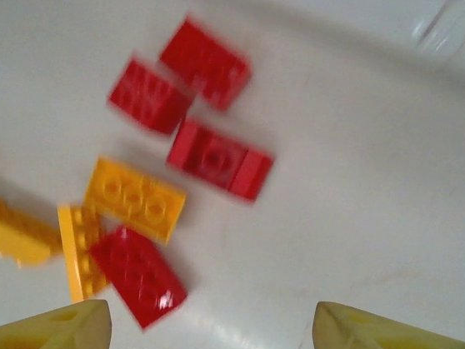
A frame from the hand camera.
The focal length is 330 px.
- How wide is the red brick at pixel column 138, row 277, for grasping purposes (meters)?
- 0.037m
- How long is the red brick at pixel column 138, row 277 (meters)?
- I make the red brick at pixel column 138, row 277 about 0.062m.
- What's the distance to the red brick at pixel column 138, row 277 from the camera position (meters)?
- It's about 0.207m away.
